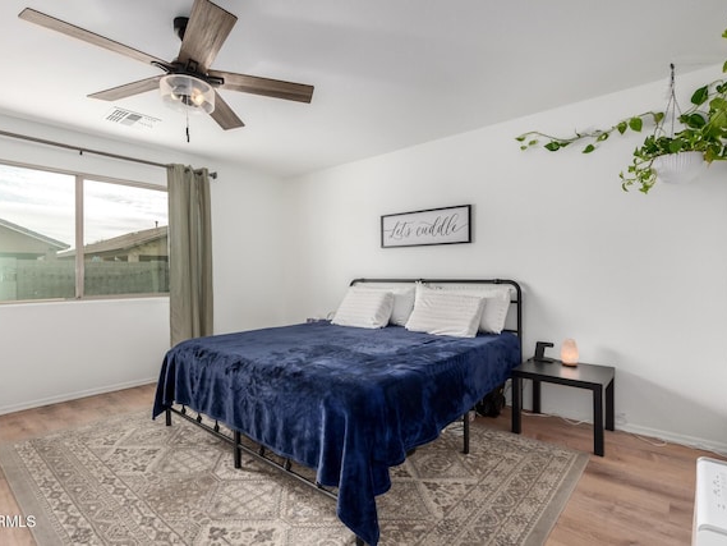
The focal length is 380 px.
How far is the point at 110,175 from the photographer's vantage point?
3826mm

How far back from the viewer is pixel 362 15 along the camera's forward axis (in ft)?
6.60

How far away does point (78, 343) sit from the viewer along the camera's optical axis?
11.8 feet

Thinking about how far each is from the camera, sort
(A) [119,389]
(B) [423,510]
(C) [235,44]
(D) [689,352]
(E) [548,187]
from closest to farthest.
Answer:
(B) [423,510] → (C) [235,44] → (D) [689,352] → (E) [548,187] → (A) [119,389]

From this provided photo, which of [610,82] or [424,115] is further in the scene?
[424,115]

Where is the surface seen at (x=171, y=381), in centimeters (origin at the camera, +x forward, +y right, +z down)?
(272, -139, 79)

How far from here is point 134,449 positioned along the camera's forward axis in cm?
252

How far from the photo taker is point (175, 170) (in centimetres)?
408

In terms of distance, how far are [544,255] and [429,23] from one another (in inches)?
79.0

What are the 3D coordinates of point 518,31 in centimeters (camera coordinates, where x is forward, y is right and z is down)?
(215, 86, -135)

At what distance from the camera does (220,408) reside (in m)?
2.30

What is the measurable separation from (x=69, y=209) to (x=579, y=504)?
4.64 metres

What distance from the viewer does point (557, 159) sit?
10.3ft

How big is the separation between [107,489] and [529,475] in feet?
7.77

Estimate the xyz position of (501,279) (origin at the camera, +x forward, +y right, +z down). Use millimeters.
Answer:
(3414, 1222, 56)

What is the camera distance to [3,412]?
3169 mm

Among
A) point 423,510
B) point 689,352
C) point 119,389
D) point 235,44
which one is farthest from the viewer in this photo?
point 119,389

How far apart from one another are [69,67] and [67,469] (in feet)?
8.36

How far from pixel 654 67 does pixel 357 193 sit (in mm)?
2848

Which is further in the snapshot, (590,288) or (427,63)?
(590,288)

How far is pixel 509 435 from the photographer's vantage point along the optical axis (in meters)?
2.77

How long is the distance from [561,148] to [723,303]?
153 centimetres
